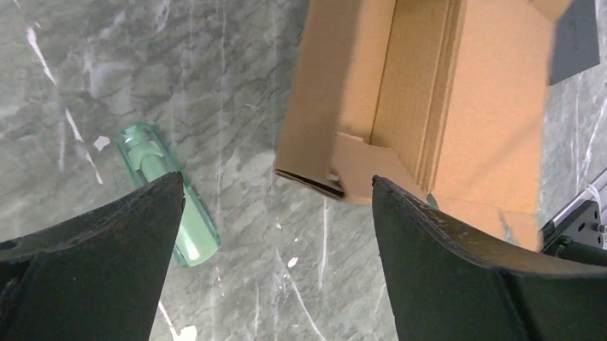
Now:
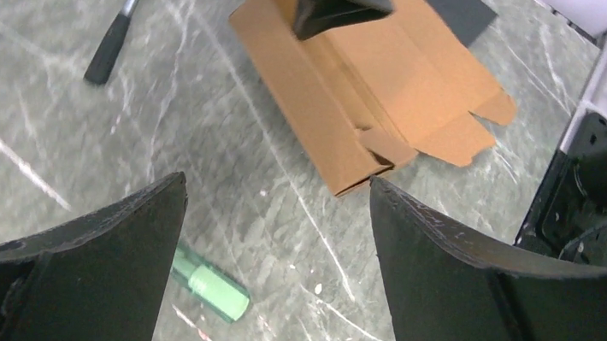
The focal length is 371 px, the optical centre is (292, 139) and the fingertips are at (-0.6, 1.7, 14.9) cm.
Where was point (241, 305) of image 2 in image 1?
[206, 251]
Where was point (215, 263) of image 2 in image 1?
[193, 183]
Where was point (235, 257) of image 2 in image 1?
[221, 186]
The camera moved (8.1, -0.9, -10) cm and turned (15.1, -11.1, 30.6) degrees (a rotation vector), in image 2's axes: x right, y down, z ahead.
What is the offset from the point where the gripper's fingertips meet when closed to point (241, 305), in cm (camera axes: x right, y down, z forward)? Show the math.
Same point in image 1: (206, 251)
Lens distortion: small
Without the rotation = (206, 251) rotated by (-15.1, 11.1, -30.6) degrees = (375, 377)
Parallax in x = 375 − 241 = 134 px
Pixels from centre = 375 − 292 = 83 px
Depth = (focal length × move right − pixels from centre × move ahead) ÷ parallax = (371 × 8.1 − 83 × (-10)) ÷ 134 = (3005.1 − (-830)) ÷ 134 = 3835.1 ÷ 134 = 28.6 cm
Right of the camera ≈ -4.0 cm
Down from the camera ≈ 13.0 cm
Offset = (right, down, depth) − fingertips = (-4.0, 13.0, 28.6) − (-0.6, 1.7, 14.9) = (-3.4, 11.3, 13.7) cm
If I closed now, would that point be between the fingertips? no
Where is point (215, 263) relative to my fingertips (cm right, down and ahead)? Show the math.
Same point in image 1: (193, 183)
Lens distortion: small
Without the rotation = (193, 183) rotated by (-15.1, 11.1, -30.6) degrees = (324, 310)
Parallax in x = 324 − 215 = 109 px
Pixels from centre = 324 − 292 = 32 px
Depth = (focal length × move right − pixels from centre × move ahead) ÷ parallax = (371 × 8.1 − 32 × (-10)) ÷ 109 = (3005.1 − (-320)) ÷ 109 = 3325.1 ÷ 109 = 30.5 cm
Right of the camera ≈ -6.4 cm
Down from the camera ≈ 10.4 cm
Offset = (right, down, depth) − fingertips = (-6.4, 10.4, 30.5) − (-0.6, 1.7, 14.9) = (-5.8, 8.7, 15.6) cm
If I closed now, would that point be between the fingertips? no
